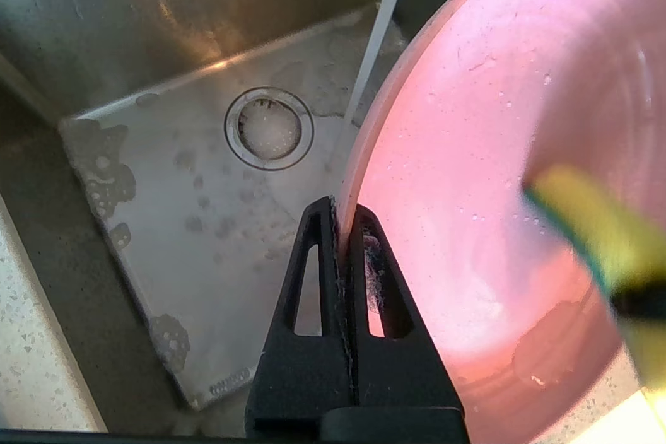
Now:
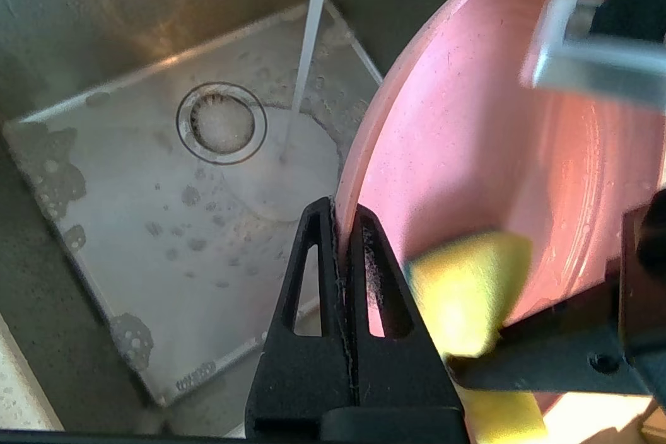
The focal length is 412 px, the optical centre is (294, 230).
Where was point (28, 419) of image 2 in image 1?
[76, 422]
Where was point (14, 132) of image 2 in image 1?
[68, 128]
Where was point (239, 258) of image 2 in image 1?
[279, 266]
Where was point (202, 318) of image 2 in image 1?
[239, 324]
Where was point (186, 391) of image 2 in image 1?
[220, 396]
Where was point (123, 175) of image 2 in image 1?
[169, 176]
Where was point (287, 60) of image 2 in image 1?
[338, 67]
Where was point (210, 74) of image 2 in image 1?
[259, 79]
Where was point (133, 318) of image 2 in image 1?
[172, 319]
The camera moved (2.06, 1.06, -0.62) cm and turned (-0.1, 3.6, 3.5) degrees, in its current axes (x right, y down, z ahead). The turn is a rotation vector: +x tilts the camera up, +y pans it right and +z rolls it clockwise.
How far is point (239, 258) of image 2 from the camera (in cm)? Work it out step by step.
In image 1: (279, 266)
Lens distortion: small
Without the rotation = (279, 266) rotated by (0.1, -3.6, -3.5) degrees = (255, 267)
Parallax in x = 255 - 239 = 16 px
Pixels from centre = 255 - 294 = -39 px
Depth = (focal length · move right - pixels from centre · move ahead) / parallax = (412 · 2.06 - (-39) · (-0.62)) / 16 = (848.72 - 24.18) / 16 = 824.54 / 16 = 51.5 cm
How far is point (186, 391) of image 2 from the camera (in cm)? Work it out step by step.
In image 1: (220, 396)
Lens distortion: small
Without the rotation = (220, 396) rotated by (0.1, -3.6, -3.5) degrees = (203, 402)
Parallax in x = 203 - 186 = 17 px
Pixels from centre = 203 - 294 = -91 px
Depth = (focal length · move right - pixels from centre · move ahead) / parallax = (412 · 2.06 - (-91) · (-0.62)) / 17 = (848.72 - 56.42) / 17 = 792.3 / 17 = 46.6 cm
